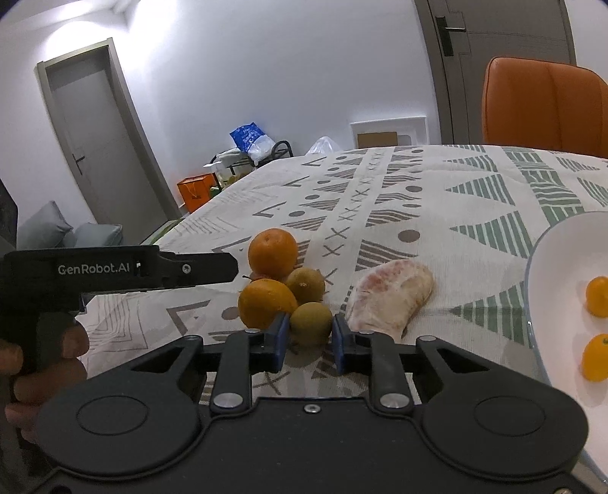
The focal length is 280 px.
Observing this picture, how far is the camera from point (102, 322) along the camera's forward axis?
0.798 feet

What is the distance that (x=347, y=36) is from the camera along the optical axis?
4.041ft

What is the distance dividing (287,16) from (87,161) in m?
1.931

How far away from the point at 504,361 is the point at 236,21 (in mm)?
2082

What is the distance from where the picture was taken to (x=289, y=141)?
1817 mm

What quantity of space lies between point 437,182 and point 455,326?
19.6 centimetres

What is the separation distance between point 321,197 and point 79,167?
246.8cm

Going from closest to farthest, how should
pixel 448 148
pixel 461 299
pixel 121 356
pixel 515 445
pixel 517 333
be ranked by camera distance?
pixel 515 445 < pixel 517 333 < pixel 461 299 < pixel 121 356 < pixel 448 148

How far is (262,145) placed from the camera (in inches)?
69.16

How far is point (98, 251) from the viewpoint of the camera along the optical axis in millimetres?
92

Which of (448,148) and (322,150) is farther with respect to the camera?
(322,150)

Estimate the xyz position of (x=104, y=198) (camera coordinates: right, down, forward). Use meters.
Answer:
(-1.800, -0.450, 1.938)

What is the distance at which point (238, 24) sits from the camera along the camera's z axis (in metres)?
1.371

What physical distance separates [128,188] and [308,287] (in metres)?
2.627

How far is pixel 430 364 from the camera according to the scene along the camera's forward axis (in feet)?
0.233

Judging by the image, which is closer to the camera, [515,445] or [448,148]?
[515,445]

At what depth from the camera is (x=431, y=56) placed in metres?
1.121

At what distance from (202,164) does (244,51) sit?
3.519ft

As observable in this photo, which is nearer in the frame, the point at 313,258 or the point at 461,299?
the point at 461,299

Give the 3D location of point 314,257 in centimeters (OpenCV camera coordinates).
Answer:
(0.2, 0.5, 23.9)

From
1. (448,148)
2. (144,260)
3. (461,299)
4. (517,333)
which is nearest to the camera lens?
(144,260)

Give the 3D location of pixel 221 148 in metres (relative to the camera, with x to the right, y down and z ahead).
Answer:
(-0.721, -0.818, 2.072)

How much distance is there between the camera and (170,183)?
8.004ft
